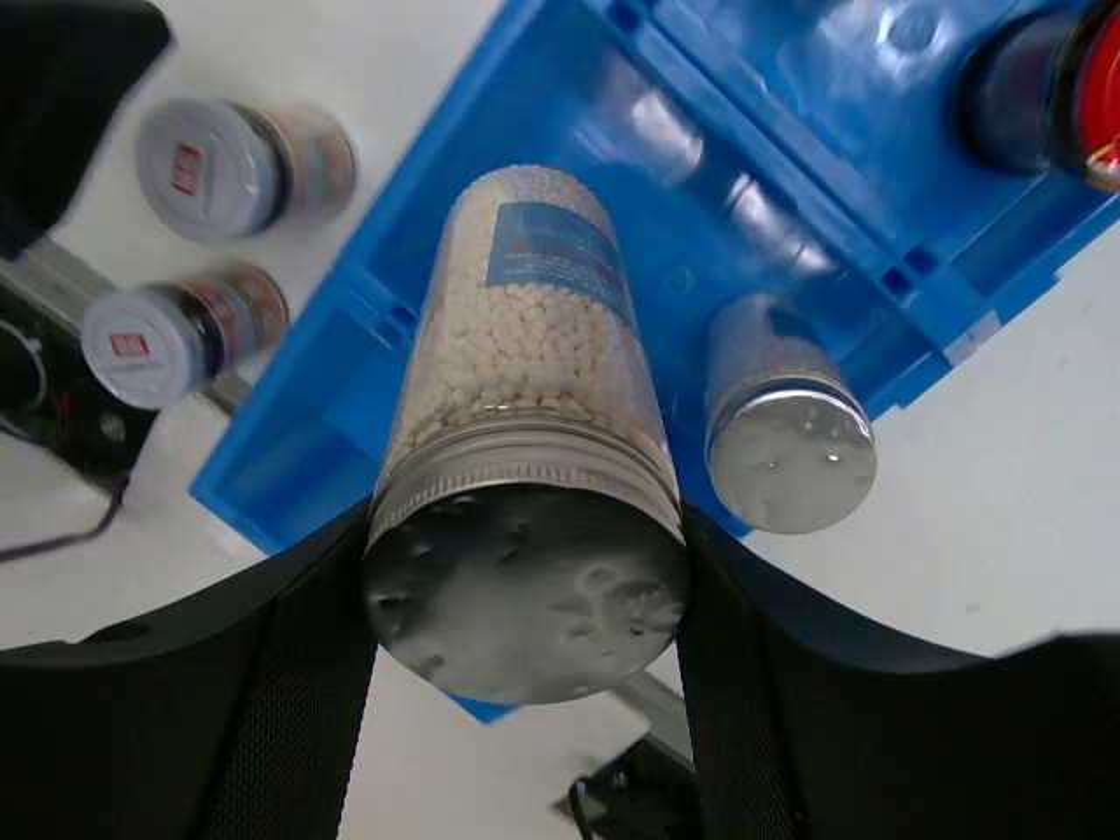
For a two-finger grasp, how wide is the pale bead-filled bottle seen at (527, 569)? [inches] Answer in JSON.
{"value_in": 2.1}

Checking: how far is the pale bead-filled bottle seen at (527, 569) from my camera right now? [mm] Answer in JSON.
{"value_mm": 112}

